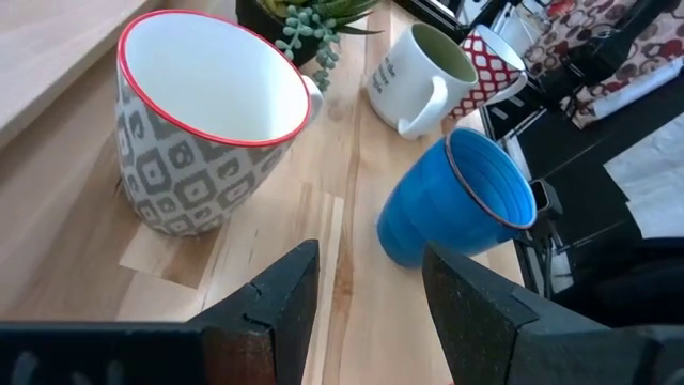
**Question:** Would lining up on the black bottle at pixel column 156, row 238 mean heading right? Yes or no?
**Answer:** I can't tell, because I don't see any black bottle.

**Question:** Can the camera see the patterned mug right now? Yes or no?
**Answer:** Yes

